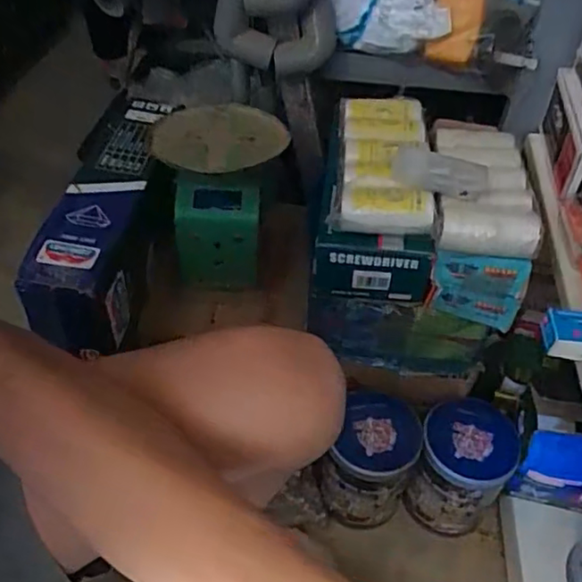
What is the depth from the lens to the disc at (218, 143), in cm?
69.8
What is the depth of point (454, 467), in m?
0.71
